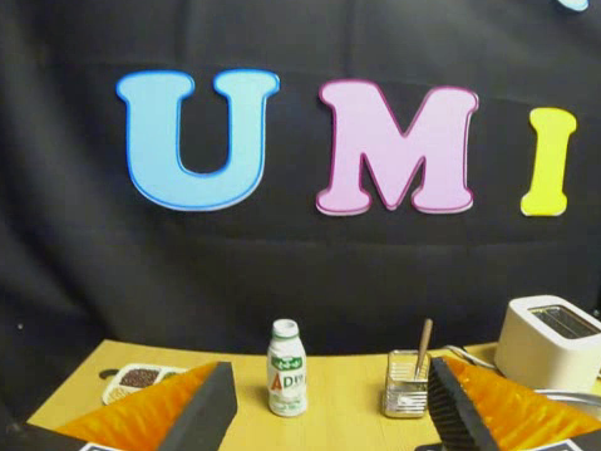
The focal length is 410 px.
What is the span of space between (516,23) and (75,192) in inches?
44.89

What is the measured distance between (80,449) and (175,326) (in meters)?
0.833

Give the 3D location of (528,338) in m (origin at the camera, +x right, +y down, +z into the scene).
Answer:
(0.390, 0.235, 0.597)

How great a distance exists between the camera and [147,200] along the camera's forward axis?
31.06 inches

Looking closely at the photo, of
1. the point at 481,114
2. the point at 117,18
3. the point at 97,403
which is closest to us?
the point at 97,403

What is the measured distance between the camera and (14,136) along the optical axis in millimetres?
706

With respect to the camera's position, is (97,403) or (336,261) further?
(336,261)

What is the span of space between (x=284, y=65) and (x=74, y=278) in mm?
695

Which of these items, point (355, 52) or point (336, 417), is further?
point (355, 52)

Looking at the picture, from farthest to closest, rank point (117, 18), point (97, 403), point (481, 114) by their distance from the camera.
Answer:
point (481, 114) → point (117, 18) → point (97, 403)

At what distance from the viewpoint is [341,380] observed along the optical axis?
2.374 ft

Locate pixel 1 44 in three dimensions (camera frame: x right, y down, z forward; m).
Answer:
(-0.713, -0.444, 0.653)

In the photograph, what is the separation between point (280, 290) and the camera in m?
0.863

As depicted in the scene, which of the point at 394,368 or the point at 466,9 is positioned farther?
the point at 466,9

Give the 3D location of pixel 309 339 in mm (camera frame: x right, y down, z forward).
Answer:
(17, 299, 892)

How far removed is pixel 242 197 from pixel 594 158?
0.911 meters

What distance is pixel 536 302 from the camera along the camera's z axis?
66.5cm

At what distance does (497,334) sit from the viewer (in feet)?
2.966

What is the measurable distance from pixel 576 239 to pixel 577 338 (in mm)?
508

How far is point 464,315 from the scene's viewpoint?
90.4 cm

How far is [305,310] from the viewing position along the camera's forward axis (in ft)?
2.880

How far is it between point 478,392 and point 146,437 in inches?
3.95

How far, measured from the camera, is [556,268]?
0.892 meters
